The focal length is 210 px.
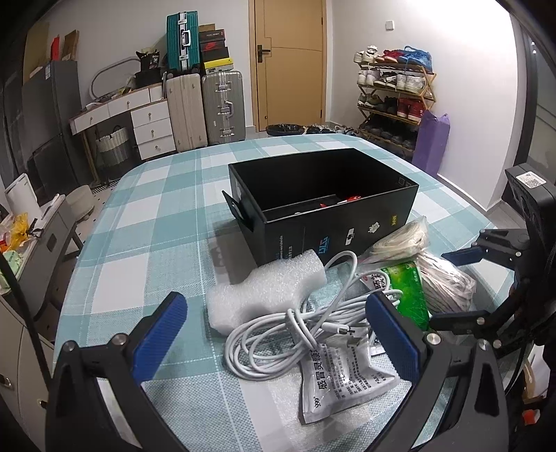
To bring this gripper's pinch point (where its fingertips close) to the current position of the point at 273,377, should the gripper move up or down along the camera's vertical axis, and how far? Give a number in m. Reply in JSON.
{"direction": "down", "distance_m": 0.068}

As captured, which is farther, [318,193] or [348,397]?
[318,193]

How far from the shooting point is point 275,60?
1818mm

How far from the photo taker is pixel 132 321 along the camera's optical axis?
0.494ft

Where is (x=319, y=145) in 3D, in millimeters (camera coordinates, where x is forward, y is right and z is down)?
(513, 109, -223)

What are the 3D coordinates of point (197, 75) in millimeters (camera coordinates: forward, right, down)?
(1336, -662, -1298)

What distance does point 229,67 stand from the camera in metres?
1.450

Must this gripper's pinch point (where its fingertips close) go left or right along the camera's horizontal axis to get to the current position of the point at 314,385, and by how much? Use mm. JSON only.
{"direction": "right", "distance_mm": 25}

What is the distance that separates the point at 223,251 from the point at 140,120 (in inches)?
73.27

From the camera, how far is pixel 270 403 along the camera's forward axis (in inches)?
4.31

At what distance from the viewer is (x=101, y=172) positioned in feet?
4.928

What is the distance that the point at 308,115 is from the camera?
2399mm

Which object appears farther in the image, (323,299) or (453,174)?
(453,174)

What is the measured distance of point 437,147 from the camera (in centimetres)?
107.6

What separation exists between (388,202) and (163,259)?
0.242 metres

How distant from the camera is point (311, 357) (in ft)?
0.424

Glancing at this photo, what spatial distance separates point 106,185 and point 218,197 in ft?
6.329

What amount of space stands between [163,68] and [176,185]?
1.777 metres

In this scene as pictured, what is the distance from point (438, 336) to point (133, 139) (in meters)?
2.235

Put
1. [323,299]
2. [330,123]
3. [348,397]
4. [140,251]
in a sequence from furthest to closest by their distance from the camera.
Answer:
[330,123] > [140,251] > [323,299] > [348,397]

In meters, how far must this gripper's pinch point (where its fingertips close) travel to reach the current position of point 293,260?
0.032

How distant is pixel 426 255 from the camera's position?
0.178m

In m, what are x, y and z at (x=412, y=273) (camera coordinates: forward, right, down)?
(0.163, 0.122, 0.038)

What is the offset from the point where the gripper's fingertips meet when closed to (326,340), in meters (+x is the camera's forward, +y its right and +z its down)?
(-0.008, 0.032, 0.035)

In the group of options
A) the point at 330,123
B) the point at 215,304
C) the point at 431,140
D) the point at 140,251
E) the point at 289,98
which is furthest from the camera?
the point at 330,123

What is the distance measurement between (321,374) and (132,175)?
535 millimetres

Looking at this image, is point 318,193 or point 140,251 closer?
point 140,251
